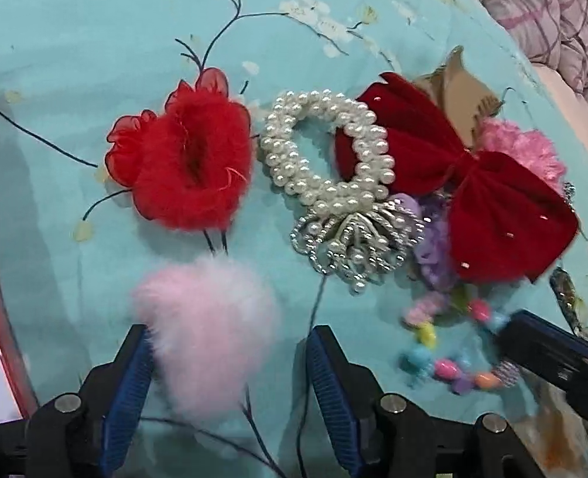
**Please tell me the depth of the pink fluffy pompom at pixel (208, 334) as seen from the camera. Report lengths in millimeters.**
The depth is 97 millimeters.

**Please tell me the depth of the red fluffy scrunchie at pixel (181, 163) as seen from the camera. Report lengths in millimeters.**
The depth is 117 millimeters.

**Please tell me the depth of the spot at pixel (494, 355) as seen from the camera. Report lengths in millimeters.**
The depth is 148 millimeters.

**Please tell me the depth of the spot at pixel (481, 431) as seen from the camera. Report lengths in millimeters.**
The depth is 70 millimeters.

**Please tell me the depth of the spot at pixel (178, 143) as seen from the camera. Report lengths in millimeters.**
The depth is 120 millimeters.

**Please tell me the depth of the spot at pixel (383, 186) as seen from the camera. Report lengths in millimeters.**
The depth is 141 millimeters.

